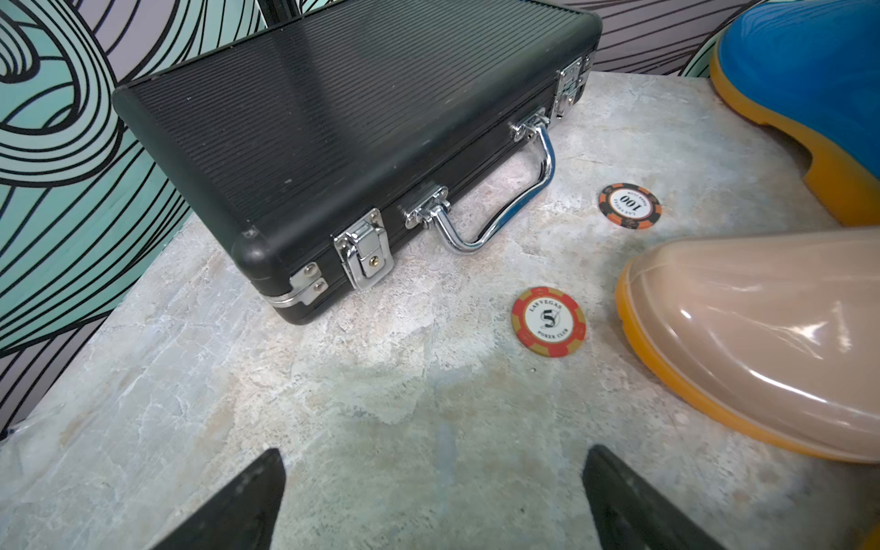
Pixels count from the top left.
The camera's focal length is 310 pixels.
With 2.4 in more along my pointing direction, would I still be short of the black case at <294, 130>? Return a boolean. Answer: true
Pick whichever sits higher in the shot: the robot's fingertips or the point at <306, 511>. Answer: the robot's fingertips
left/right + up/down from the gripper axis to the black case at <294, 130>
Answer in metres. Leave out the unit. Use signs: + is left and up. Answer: [0.081, 0.080]
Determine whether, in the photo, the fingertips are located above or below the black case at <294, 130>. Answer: below
